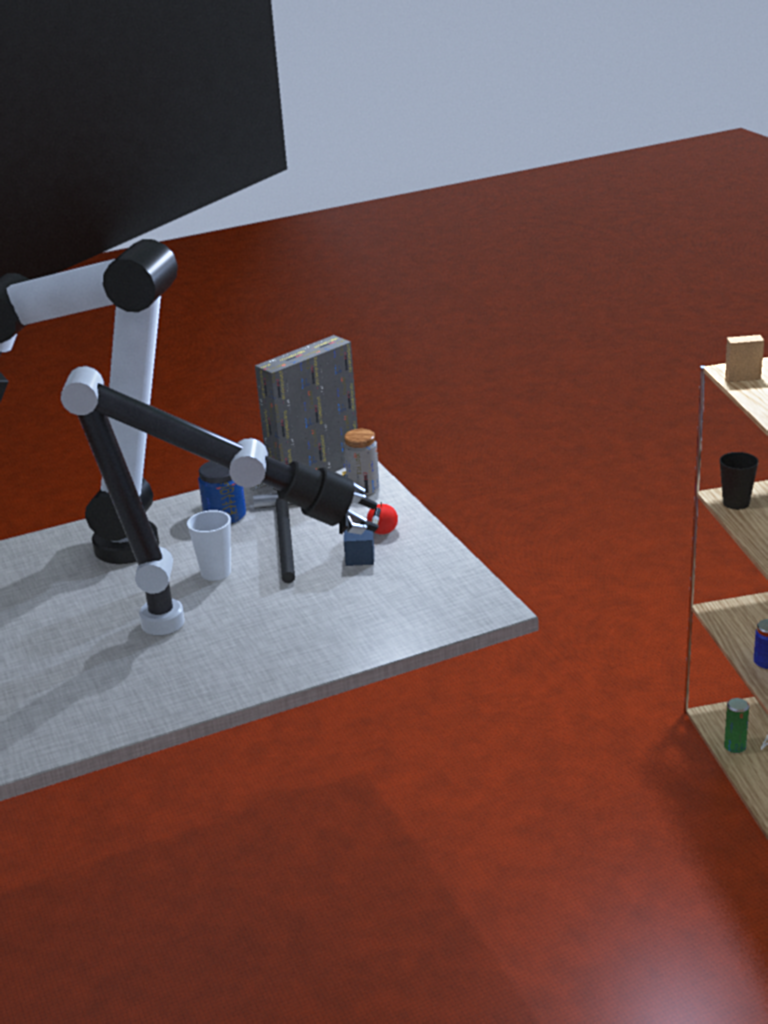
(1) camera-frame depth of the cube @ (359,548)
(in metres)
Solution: It's about 2.63 metres away.
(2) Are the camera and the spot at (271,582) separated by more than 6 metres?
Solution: No
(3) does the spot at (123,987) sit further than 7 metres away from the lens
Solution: No
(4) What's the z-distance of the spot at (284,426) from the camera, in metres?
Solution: Maybe 2.84 metres.
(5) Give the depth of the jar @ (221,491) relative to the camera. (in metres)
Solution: The camera is 2.76 metres from the jar @ (221,491).
